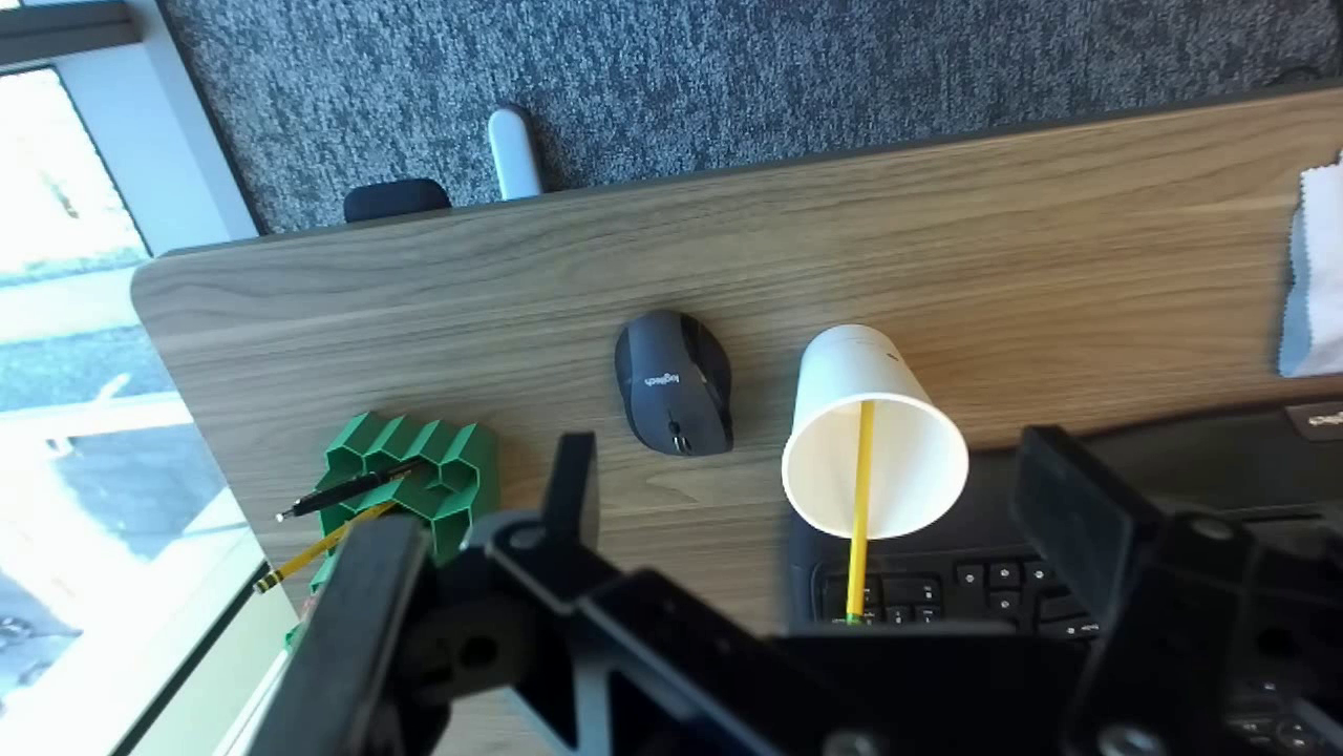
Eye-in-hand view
[INFO] measured distance the yellow pencil @ x=273, y=581 to the white paper cup @ x=855, y=371 (centimeters): 35.4
[INFO] width (the dark computer mouse) (centimeters): 6.9
[INFO] depth of the yellow pencil @ x=273, y=581 (centimeters): 44.9
[INFO] depth reading for the dark computer mouse (centimeters): 45.2
